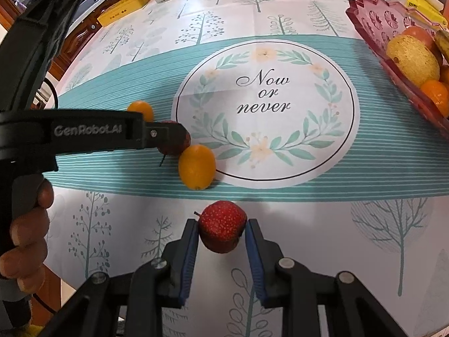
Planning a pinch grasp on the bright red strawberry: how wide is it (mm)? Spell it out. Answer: Twenty-eight millimetres
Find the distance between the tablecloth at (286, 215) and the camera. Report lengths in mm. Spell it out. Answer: One hundred fifty millimetres
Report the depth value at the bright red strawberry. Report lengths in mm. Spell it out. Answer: One hundred fifteen millimetres
